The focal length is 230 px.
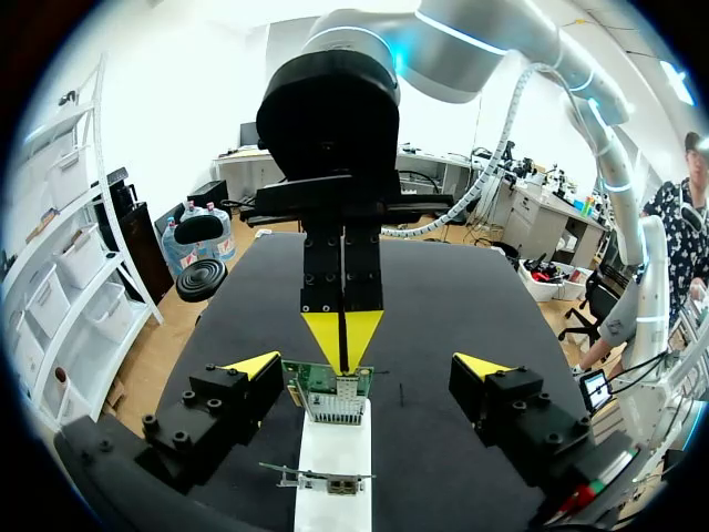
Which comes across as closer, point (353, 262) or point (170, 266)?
point (353, 262)

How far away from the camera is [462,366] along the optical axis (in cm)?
9.2

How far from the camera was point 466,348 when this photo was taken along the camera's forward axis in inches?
13.27

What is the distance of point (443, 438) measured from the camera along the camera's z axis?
0.728ft

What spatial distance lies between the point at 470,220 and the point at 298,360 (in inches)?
107.82

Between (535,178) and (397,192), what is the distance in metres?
2.604

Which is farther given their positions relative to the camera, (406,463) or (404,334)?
(404,334)

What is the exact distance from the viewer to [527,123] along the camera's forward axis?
1.935 metres

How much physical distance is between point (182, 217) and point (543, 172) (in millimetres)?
3885

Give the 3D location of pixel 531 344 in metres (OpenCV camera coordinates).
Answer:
(0.309, 0.136, 0.338)

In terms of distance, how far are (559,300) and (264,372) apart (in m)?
2.366

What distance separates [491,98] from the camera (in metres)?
1.955

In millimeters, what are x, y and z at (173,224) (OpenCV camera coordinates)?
(-1483, -360, 1324)

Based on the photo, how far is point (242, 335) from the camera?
1.070 ft

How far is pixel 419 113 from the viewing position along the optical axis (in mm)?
2218

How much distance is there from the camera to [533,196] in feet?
4.657

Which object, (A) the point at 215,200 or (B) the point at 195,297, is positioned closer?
(B) the point at 195,297

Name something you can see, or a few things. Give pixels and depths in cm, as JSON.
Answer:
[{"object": "optical module", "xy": [334, 395], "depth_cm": 17.3}]
